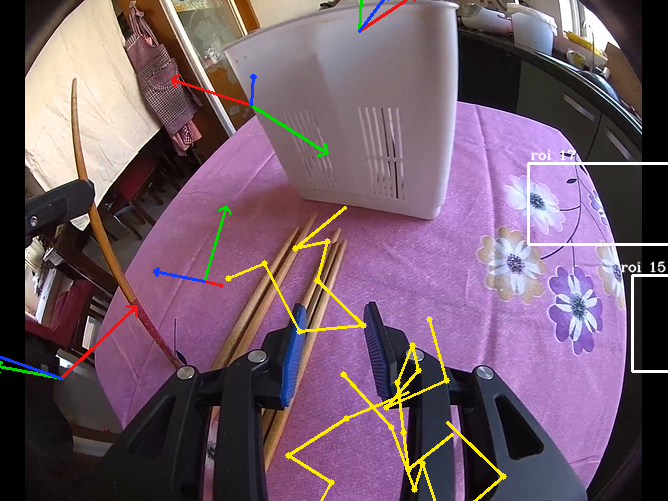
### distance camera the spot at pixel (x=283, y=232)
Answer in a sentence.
The distance from the camera to the spot at pixel (x=283, y=232) is 0.206 m.

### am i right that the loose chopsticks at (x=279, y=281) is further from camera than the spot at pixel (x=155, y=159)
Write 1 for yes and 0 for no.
0

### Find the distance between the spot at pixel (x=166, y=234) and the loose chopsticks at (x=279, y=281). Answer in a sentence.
The 3D distance between the spot at pixel (x=166, y=234) and the loose chopsticks at (x=279, y=281) comes to 0.206 m.

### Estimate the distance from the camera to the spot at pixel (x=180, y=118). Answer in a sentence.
The camera is separated from the spot at pixel (x=180, y=118) by 0.900 m.

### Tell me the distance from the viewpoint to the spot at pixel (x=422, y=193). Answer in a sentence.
Seen from the camera, the spot at pixel (x=422, y=193) lies at a depth of 0.154 m.

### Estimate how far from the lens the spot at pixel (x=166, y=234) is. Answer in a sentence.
The camera is separated from the spot at pixel (x=166, y=234) by 0.263 m.

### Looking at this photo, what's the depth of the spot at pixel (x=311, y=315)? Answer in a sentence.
The range from the camera to the spot at pixel (x=311, y=315) is 0.157 m.

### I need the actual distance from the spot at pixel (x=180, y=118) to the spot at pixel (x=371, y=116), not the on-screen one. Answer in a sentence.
The distance separating the spot at pixel (x=180, y=118) and the spot at pixel (x=371, y=116) is roughly 1.289 m.

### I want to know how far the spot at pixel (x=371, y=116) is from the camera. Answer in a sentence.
The camera sees the spot at pixel (x=371, y=116) at a depth of 0.116 m.

